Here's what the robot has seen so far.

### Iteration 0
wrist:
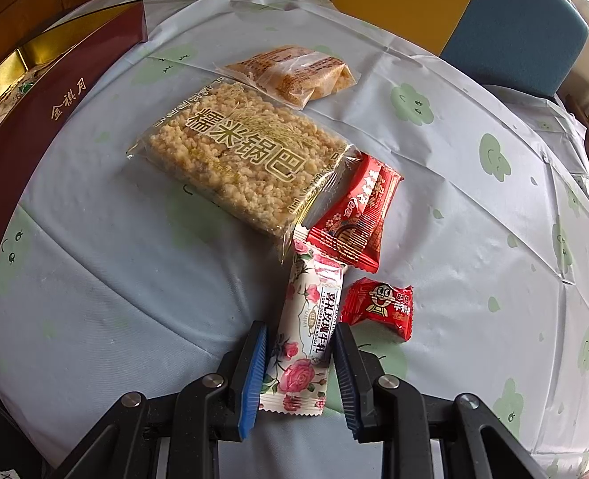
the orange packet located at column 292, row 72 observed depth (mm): 157
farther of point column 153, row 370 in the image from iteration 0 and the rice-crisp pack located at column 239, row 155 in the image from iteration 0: rice-crisp pack located at column 239, row 155 in the image from iteration 0

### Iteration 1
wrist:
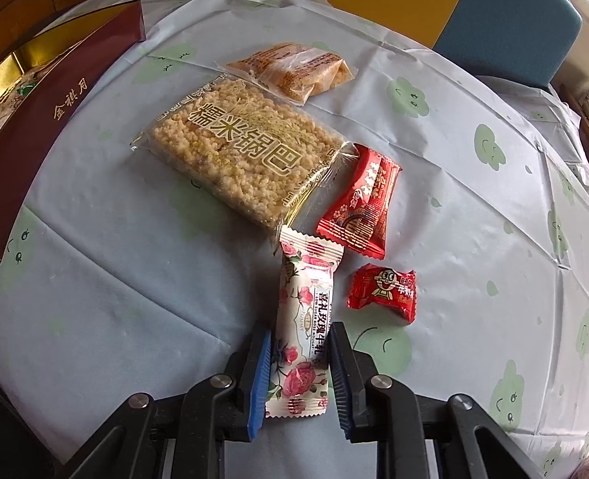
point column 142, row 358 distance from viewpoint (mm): 107
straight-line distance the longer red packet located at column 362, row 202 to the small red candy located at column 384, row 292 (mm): 48
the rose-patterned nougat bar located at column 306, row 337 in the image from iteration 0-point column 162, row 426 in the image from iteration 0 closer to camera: point column 162, row 426 in the image from iteration 0

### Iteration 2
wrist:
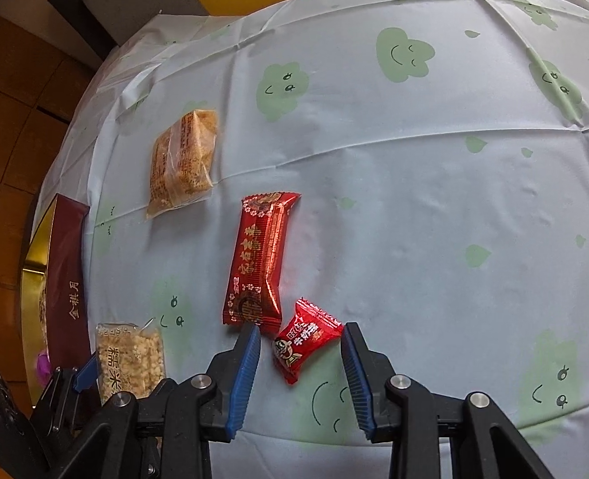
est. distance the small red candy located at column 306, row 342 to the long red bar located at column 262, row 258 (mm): 49
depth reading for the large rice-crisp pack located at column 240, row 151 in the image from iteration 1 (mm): 135
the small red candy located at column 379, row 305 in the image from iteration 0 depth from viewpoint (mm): 118
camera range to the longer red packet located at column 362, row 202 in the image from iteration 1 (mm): 140
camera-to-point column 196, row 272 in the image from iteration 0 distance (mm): 125
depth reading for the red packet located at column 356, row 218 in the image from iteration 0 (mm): 133
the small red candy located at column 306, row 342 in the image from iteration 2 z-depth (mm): 126
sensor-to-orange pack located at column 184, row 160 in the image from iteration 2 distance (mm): 178
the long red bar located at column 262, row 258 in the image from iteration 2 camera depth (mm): 142
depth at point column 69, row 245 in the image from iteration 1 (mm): 119
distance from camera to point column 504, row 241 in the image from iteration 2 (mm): 108
